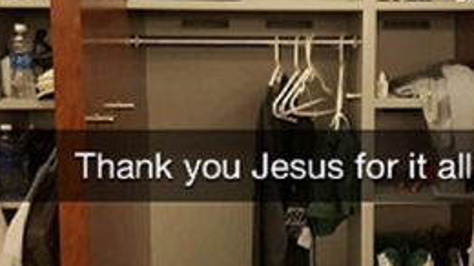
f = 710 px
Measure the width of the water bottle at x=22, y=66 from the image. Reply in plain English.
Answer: From the image, the width of the water bottle at x=22, y=66 is estimated at 0.05 m.
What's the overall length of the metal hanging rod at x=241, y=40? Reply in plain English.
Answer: Taking its longest dimension, the metal hanging rod at x=241, y=40 measures about 0.68 m.
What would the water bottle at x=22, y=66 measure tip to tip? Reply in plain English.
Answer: A ruler laid along the water bottle at x=22, y=66 would read about 0.19 m.
